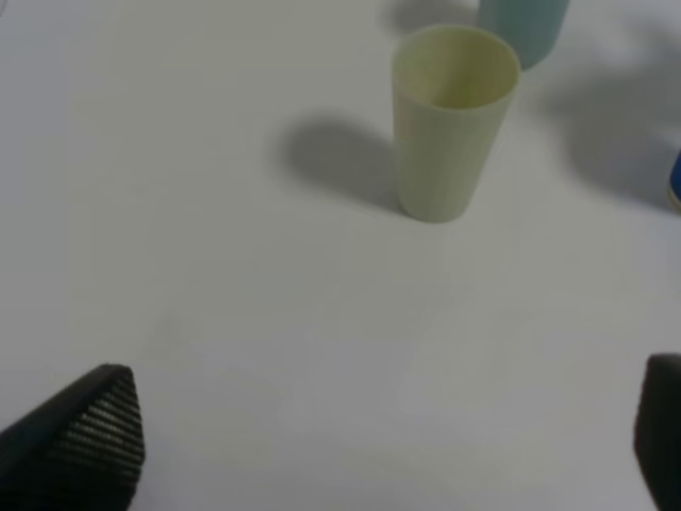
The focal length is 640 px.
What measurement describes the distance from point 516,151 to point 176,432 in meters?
0.263

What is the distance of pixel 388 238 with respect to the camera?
0.364 m

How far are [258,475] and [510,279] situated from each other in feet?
0.543

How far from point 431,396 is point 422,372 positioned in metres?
0.013

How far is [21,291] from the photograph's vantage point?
1.109 ft

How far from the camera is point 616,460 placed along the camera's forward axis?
0.287 m

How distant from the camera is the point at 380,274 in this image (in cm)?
34.9

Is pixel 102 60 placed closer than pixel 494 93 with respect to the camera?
No

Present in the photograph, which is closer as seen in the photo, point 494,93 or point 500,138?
point 494,93

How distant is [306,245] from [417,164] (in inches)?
3.06

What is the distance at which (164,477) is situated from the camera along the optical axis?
27.9 cm

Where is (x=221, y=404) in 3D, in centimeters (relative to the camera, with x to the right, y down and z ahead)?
(-5.8, 6.7, 30.0)

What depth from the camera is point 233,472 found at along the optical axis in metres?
0.281

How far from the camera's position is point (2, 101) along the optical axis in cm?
43.3

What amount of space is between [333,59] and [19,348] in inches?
11.10

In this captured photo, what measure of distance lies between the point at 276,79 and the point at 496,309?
22.9cm

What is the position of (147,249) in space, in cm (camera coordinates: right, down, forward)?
(-11.0, -0.5, 35.7)

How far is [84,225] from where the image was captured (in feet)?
1.204

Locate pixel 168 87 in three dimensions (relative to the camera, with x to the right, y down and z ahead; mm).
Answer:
(-122, -117, 445)

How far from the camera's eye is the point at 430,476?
28.1 cm

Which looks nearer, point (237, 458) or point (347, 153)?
point (237, 458)
